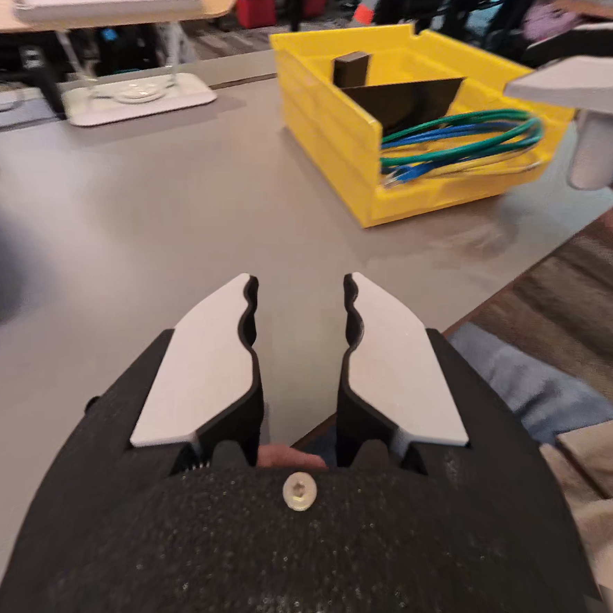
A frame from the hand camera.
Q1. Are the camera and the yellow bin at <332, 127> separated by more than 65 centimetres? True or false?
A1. false

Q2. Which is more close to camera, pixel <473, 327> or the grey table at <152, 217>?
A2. the grey table at <152, 217>

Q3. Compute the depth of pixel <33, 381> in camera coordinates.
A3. 19.2 centimetres

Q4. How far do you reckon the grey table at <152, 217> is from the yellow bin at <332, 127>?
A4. 20.8 centimetres

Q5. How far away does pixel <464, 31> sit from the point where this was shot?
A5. 284.3 centimetres

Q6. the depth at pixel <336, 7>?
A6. 403.9 centimetres

